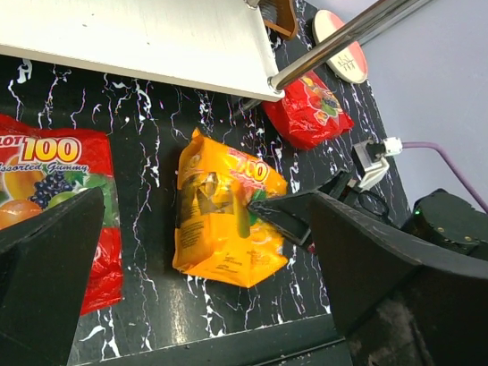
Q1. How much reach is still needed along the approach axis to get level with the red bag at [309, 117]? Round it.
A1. 33 centimeters

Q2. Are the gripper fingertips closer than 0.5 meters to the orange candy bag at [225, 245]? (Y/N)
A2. Y

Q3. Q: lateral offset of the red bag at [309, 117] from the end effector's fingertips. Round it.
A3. right: 16 centimeters

